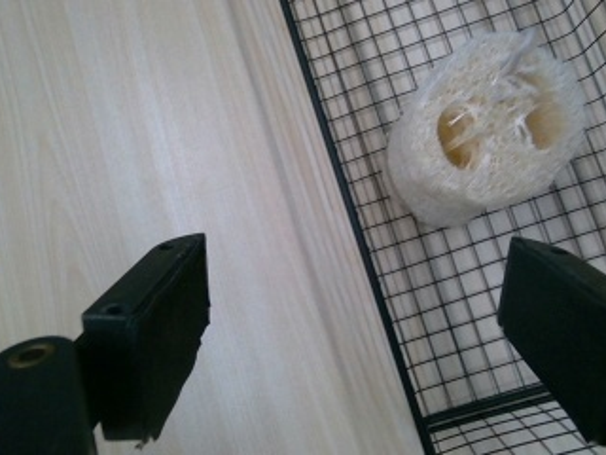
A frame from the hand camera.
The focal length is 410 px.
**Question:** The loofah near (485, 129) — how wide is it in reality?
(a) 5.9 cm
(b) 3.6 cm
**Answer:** a

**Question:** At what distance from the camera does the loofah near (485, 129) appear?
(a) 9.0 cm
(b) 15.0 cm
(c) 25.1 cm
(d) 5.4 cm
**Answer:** b

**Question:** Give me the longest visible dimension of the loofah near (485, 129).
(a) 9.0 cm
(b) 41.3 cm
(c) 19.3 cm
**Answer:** a

